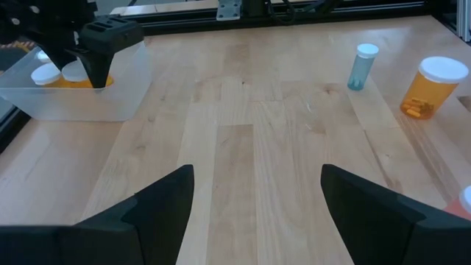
**Question:** how far sideways is the small pink bottle from the tool tip
Answer in a sentence.
**Answer:** Seen from the wrist camera, the small pink bottle is offset from the fingertips by 6.2 in to the right.

**Question:** Along the gripper's forward direction, how far do the fingertips have left to the small pink bottle? Answer in a sentence.
**Answer:** The forward offset of the small pink bottle from the gripper's fingertips along the tool axis is 2.1 in.

**Question:** What advance is still needed to bring the fingertips level with the round white cap at column 442, row 69? Answer in a sentence.
**Answer:** The round white cap at column 442, row 69 lies ahead of the gripper tips, along the gripper axis, by 7.0 in.

**Question:** What left-right shift would put the TCP in line with the round white cap at column 442, row 69? Answer in a sentence.
**Answer:** The left-right offset of the round white cap at column 442, row 69 with respect to the end effector is 8.6 in to the right.

**Question:** Tell me whether the small pink bottle is above or below the gripper axis in the wrist view, and how far. Answer in a sentence.
**Answer:** In the eye-in-hand camera, the up/down gap between the gripper's aim and the small pink bottle is 2.3 in down.

**Question:** Measure how far the round white cap at column 442, row 69 sits above or below the gripper's centerline in the wrist view. Answer in a sentence.
**Answer:** In the gripper frame, the vertical correction needed to align with the round white cap at column 442, row 69 is 1.3 in up.

